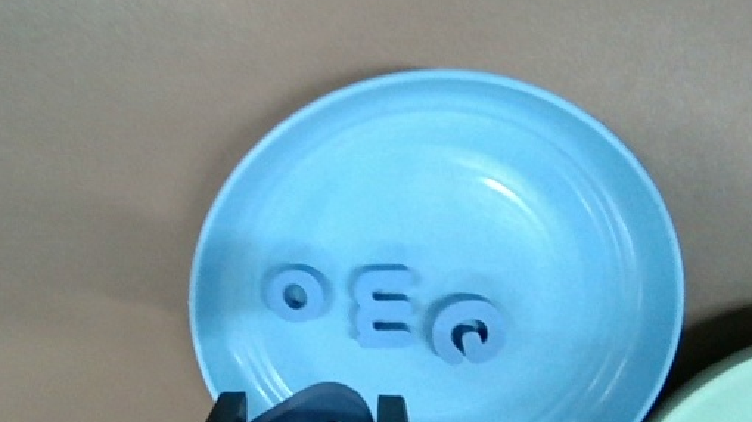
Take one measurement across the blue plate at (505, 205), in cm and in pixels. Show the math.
True size ≈ 18.8 cm
Opposite edges: (217, 199), (678, 340)
Apparent size = √((678 - 217)² + (340 - 199)²) = 482 px
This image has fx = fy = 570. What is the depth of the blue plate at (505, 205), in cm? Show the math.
Depth = focal length × true size / apparent size = 570 × 18.8 / 482 = 22.2 cm
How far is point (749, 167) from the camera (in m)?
0.23
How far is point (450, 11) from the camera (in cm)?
22.3
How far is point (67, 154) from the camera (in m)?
0.24
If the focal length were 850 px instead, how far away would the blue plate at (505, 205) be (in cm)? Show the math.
Depth = focal length × true size / apparent size = 850 × 18.8 / 482 = 33.2 cm
